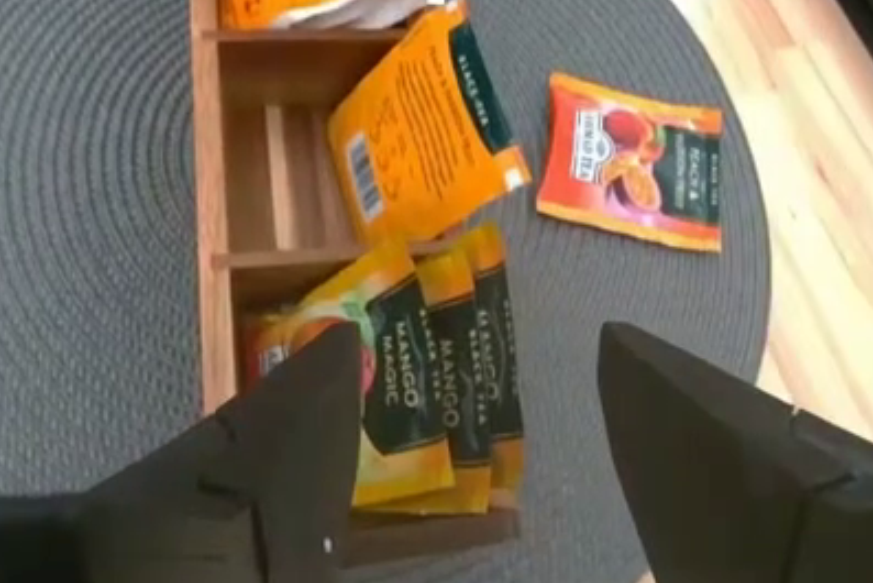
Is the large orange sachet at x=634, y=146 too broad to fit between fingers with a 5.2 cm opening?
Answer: Yes.
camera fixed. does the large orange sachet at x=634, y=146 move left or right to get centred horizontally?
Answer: Left.
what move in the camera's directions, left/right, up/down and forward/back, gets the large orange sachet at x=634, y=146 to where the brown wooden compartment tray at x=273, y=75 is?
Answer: Left 13.8 cm, up 1.9 cm and back 4.4 cm.
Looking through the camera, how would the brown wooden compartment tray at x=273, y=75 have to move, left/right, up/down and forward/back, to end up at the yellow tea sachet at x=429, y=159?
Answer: Right 5.4 cm, down 3.2 cm and back 3.0 cm.
